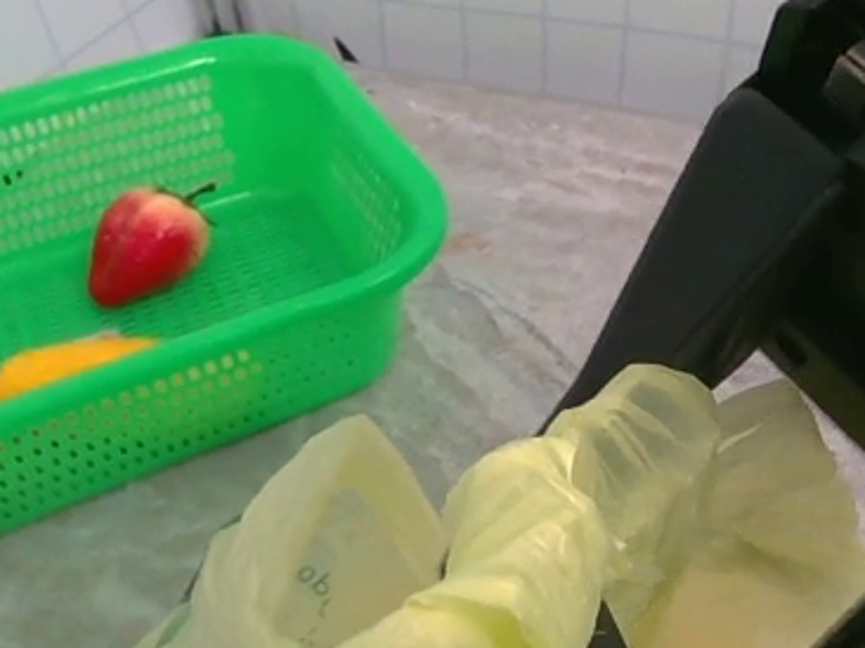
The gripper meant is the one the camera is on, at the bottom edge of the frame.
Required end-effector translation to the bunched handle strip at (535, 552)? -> left: 0.0 inches, up: 0.3 inches, forward: 0.1 inches
